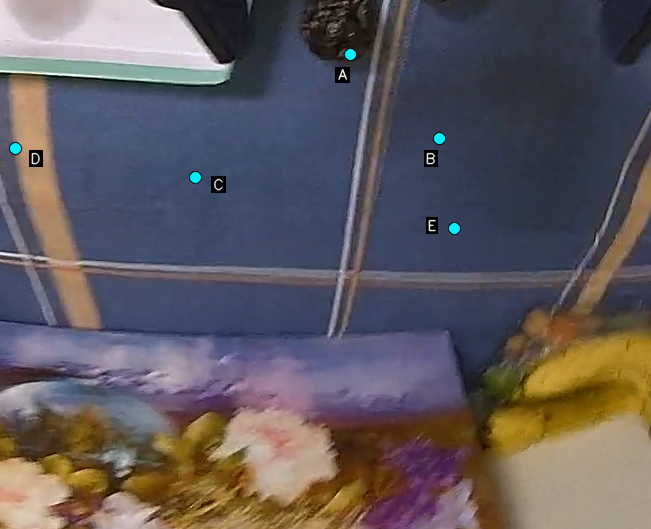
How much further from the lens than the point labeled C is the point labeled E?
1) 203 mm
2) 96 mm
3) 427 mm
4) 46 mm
4)
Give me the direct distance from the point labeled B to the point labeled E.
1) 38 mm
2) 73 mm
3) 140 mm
2)
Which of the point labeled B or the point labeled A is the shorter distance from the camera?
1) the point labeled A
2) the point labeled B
1)
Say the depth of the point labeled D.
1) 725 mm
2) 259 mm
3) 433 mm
2)
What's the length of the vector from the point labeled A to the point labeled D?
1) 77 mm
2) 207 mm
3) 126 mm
2)
